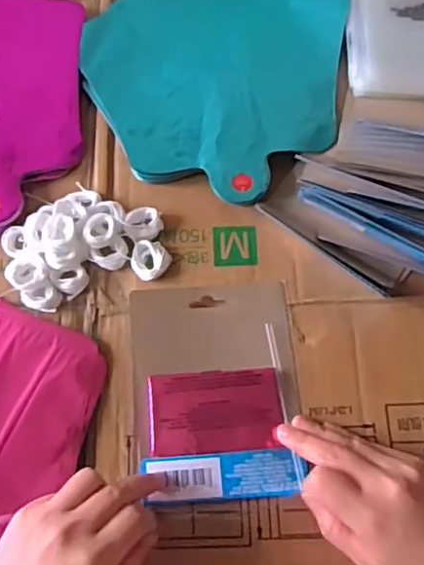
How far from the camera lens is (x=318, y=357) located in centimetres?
44.5

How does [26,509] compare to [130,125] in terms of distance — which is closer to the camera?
[26,509]

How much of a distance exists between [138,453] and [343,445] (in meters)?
0.14

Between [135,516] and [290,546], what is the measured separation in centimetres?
11.4

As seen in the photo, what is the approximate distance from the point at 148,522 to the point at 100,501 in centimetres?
3.5

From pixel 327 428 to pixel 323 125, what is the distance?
23.5 cm

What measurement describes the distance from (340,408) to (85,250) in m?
0.22

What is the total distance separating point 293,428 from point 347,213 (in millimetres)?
163

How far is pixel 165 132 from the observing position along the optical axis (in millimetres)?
499

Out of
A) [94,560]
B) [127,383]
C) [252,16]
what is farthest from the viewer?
[252,16]

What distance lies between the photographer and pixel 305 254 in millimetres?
472

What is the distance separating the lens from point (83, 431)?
422 millimetres

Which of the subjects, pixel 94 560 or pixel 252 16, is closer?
pixel 94 560

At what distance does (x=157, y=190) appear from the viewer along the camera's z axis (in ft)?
1.61

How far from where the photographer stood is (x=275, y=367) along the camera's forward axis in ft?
1.44

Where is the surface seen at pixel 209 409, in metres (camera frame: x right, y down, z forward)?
(-0.003, 0.088, 0.419)

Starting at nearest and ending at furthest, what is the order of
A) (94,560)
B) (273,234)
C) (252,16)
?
(94,560)
(273,234)
(252,16)

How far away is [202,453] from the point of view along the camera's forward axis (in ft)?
1.38

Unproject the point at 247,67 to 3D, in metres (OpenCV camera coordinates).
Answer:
(0.029, -0.182, 0.519)

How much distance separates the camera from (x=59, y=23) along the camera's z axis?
541 mm

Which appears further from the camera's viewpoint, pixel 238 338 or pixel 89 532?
pixel 238 338

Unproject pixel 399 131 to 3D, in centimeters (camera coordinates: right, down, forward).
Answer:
(14.3, -11.6, 47.9)

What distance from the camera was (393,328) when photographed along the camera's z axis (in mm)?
452
